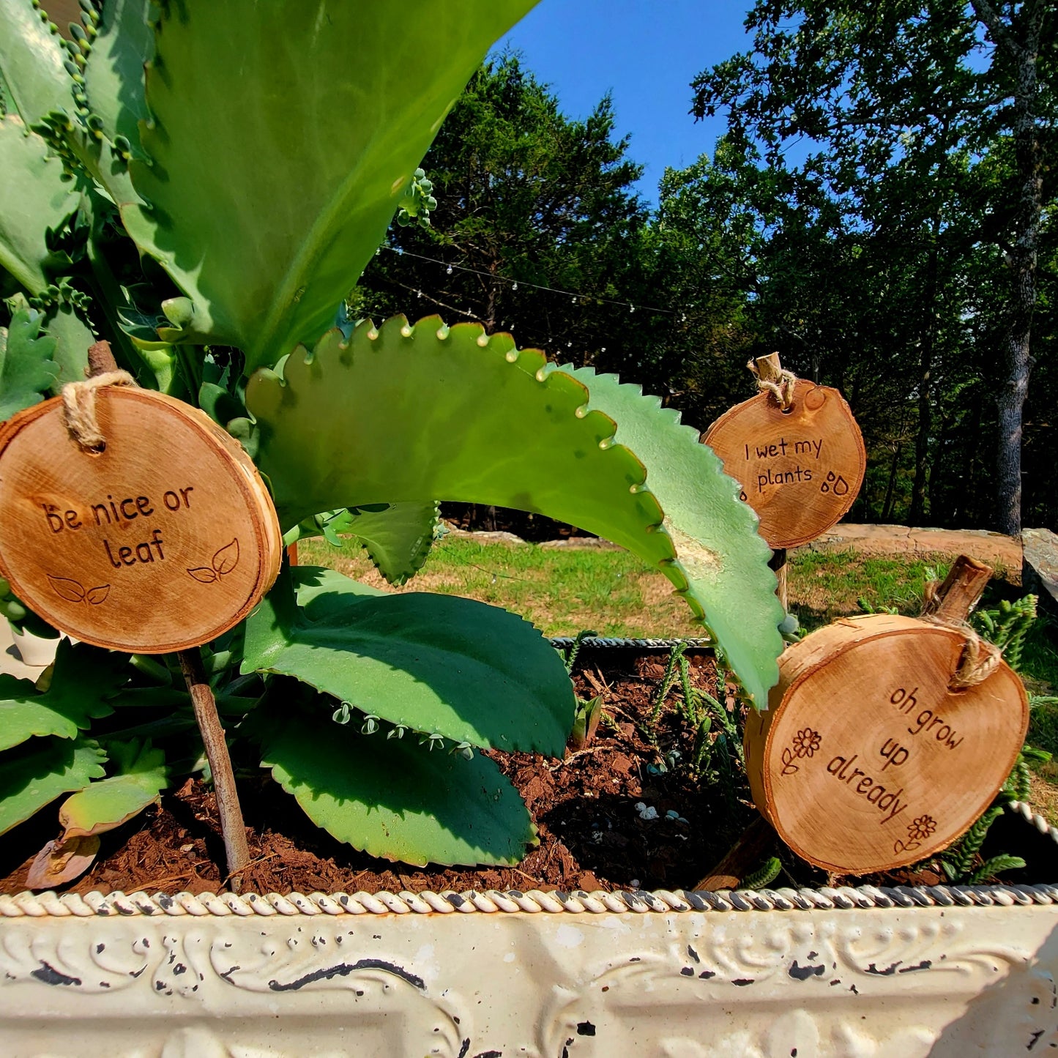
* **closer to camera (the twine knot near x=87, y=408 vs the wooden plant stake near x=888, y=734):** the twine knot
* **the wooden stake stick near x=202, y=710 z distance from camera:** 286mm
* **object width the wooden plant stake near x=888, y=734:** 75mm
